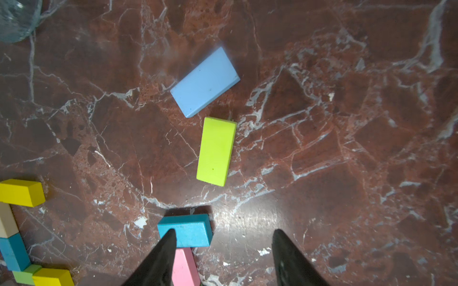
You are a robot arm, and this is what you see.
### width of the lime block near 216,150?
[A] 31 mm
[B] 45 mm
[A]

### please estimate depth for the light blue block near 204,82
[A] 145 mm
[B] 81 mm
[A]

### Before I go further, how long is the lime block near 216,150?
[A] 28 mm
[B] 61 mm
[C] 133 mm
[D] 289 mm
[B]

